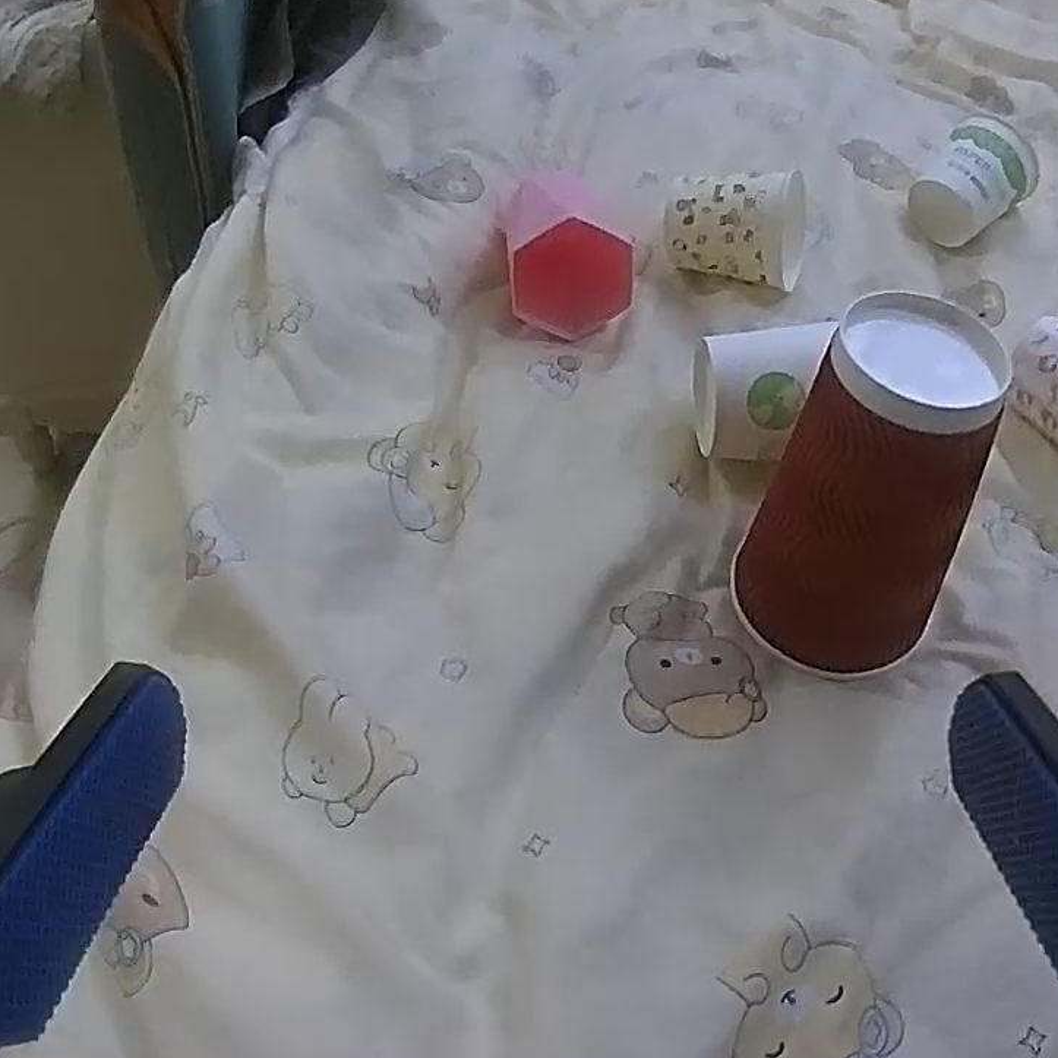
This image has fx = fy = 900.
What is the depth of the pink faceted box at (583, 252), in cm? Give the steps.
Actual span ≈ 6.2 cm
Edges: (510, 263), (633, 245)
Span in the image = √((633 − 510)² + (263 − 245)²) = 124 px
Depth = focal length × actual span ÷ span in the image = 900 × 6.2 ÷ 124 = 45.0 cm
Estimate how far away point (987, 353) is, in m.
0.266
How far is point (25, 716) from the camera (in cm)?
27.1
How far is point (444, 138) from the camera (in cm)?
55.3
